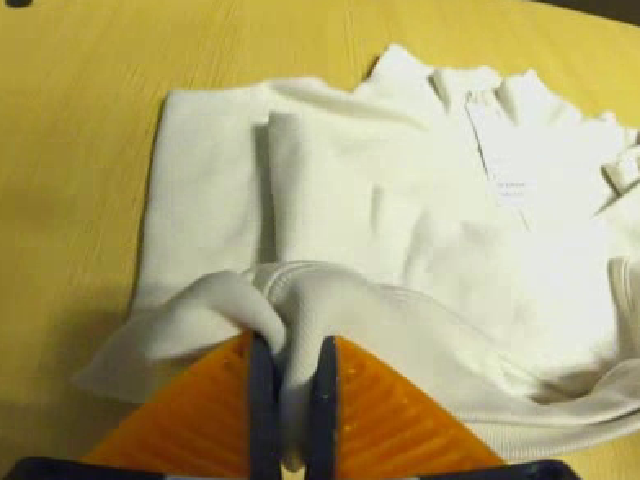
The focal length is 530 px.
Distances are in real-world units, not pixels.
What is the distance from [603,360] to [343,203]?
0.189m

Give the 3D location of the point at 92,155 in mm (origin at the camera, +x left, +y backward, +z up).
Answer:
(149, -315, 57)

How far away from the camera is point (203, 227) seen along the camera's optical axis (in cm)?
29.6

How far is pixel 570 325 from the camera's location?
27.9 cm

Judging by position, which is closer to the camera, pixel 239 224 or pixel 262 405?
pixel 262 405

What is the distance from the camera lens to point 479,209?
0.338 metres

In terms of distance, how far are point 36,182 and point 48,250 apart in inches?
2.28

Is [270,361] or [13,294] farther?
[13,294]

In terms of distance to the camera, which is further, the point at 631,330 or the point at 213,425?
the point at 631,330

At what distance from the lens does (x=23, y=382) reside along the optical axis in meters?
0.226

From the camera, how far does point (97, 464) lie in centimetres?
7.6

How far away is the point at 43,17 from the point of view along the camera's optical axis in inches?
15.20

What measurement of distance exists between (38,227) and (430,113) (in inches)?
11.64

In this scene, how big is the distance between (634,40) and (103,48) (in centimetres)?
64.4

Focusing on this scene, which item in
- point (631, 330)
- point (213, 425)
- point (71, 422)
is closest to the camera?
point (213, 425)

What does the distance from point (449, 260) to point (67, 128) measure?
0.269m

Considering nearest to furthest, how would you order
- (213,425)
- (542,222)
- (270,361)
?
(213,425) → (270,361) → (542,222)

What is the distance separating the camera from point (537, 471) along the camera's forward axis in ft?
0.252

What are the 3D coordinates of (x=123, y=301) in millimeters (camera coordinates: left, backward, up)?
(102, -264, -41)

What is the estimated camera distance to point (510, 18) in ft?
1.708

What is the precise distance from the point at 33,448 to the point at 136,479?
0.610 feet

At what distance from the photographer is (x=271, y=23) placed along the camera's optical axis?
433 millimetres

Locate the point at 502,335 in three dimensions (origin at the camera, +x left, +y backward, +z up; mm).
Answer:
(-98, -272, -63)
